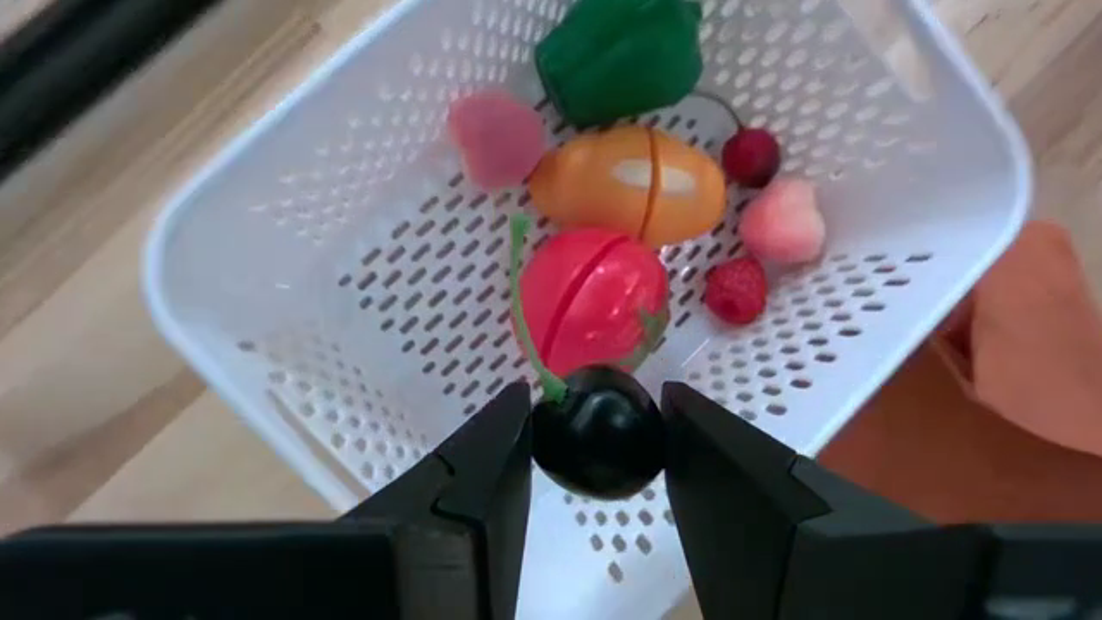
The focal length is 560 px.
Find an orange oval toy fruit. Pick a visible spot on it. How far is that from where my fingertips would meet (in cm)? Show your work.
Where the fingertips would meet: at (606, 412), depth ≈ 11.0 cm
Orange oval toy fruit: at (625, 181), depth ≈ 18.0 cm
Ahead = object depth − fingertip depth = 18.0 − 11.0 = 7.0 cm
Right of the fingertips ≈ 1.3 cm
Down from the fingertips ≈ -6.2 cm
Total distance = √(ahead² + right² + down²) = √(7.0² + 1.3² + (-6.2)²) = 9.4 cm
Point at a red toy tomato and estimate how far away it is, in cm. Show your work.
Location: (594, 286)
Edges: (525, 311), (667, 283)
Size in pixels = √((667 − 525)² + (311 − 283)²) = 145 px
Real size ≈ 4.5 cm
Depth = focal length × real size / size in pixels = 560 × 4.5 / 145 = 17.4 cm
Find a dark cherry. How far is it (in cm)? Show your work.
Location: (598, 431)
Edges: (556, 480), (645, 391)
Size in pixels = √((645 − 556)² + (480 − 391)²) = 126 px
Real size ≈ 2.3 cm
Depth = focal length × real size / size in pixels = 560 × 2.3 / 126 = 10.2 cm
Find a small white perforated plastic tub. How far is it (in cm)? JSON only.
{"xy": [328, 283], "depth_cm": 20.0}
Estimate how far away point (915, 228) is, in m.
0.178
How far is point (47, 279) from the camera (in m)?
0.189
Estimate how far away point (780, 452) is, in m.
0.076
